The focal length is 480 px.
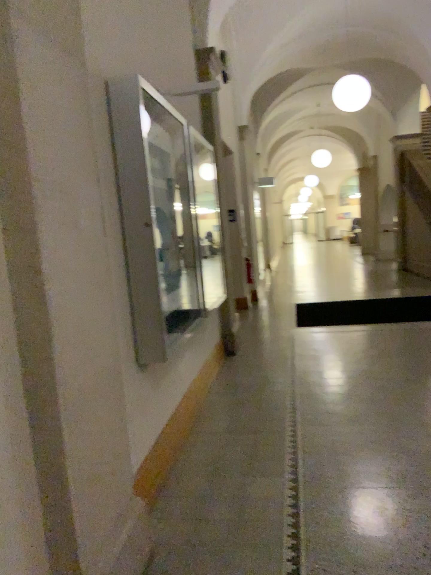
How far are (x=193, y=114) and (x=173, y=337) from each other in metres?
1.97

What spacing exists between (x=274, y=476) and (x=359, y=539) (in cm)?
66

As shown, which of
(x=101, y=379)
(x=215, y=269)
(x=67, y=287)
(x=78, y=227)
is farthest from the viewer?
(x=215, y=269)

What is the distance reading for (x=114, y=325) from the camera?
2.19 m

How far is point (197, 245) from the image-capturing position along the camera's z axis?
12.2 ft

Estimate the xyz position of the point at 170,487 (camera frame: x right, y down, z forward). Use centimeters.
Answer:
(-24, 114, 265)

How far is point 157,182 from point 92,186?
113 centimetres

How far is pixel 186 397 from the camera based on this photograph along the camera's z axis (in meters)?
3.70

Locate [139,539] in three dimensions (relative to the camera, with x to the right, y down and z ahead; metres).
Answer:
(-0.32, 1.08, 2.02)

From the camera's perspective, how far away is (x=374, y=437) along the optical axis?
9.94 feet

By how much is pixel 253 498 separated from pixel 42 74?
2.15m

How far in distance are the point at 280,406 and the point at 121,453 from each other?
192 centimetres

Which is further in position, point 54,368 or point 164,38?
point 164,38

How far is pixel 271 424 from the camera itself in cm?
337

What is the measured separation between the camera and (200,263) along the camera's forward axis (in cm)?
379

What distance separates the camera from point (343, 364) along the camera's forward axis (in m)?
4.56

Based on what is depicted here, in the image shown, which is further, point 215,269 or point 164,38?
point 215,269

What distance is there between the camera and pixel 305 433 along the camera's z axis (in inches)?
125

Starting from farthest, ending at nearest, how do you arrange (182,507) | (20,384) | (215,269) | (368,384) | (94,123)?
(215,269), (368,384), (182,507), (94,123), (20,384)

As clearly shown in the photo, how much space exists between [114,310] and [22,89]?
107cm

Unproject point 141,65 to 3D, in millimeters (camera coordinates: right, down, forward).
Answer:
(-482, -1423, 3168)

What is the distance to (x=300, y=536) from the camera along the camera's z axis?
84.4 inches

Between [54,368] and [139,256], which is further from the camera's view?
[139,256]
